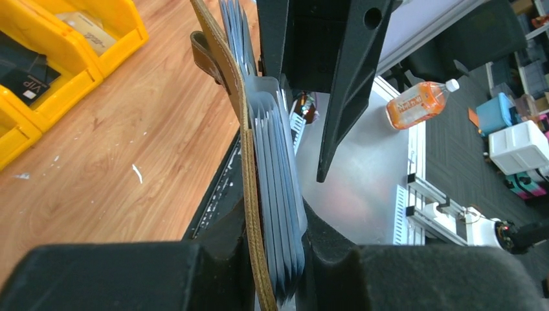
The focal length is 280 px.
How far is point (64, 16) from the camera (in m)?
0.459
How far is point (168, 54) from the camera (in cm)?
54.6
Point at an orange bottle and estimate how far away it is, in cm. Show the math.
Position in the image: (420, 103)
Endpoints: (415, 85), (431, 117)
Size in the image = √((431 − 415)² + (117 − 85)²) = 36 px
True size ≈ 10.2 cm
Depth = focal length × true size / size in the image = 280 × 10.2 / 36 = 79.3 cm
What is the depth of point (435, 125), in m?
2.950
